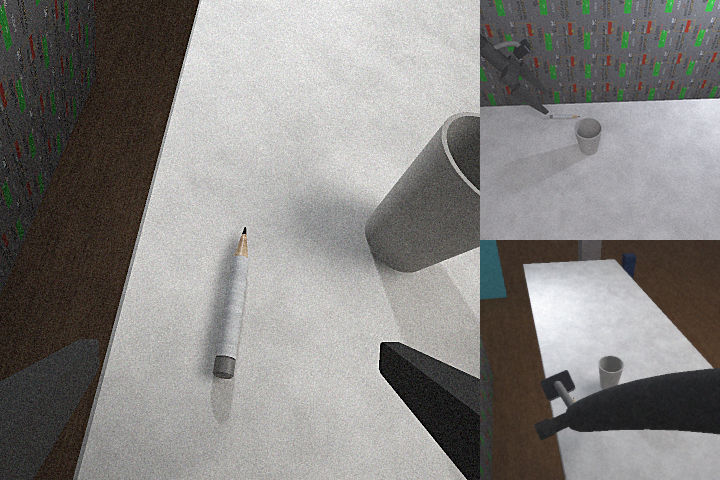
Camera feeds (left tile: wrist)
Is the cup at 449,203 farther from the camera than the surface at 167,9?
no
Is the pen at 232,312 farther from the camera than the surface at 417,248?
no
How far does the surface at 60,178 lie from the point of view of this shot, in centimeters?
114.0
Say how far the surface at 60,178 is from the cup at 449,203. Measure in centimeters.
114.9
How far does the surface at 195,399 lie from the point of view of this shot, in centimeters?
19.4
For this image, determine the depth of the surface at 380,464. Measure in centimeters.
20.8
